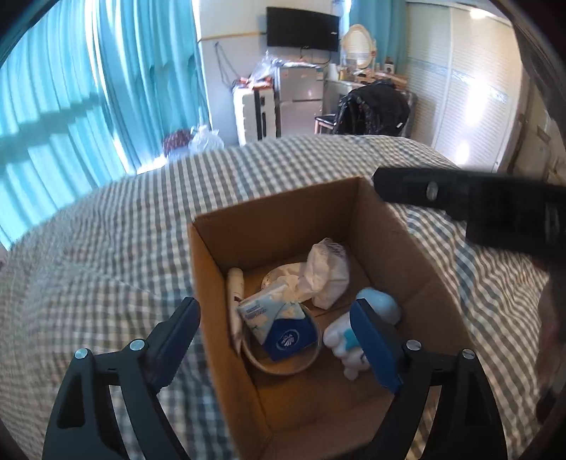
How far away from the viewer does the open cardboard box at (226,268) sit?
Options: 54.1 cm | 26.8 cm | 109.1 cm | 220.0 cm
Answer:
26.8 cm
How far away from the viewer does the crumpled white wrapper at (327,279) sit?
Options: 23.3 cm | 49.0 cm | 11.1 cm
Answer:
23.3 cm
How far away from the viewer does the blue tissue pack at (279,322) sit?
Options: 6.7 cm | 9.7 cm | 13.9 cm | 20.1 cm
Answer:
20.1 cm
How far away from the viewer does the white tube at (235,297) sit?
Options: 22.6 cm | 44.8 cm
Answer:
22.6 cm
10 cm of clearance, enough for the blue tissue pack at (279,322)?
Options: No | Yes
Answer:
Yes
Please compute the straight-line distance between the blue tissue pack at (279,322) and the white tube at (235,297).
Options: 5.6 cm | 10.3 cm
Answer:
5.6 cm
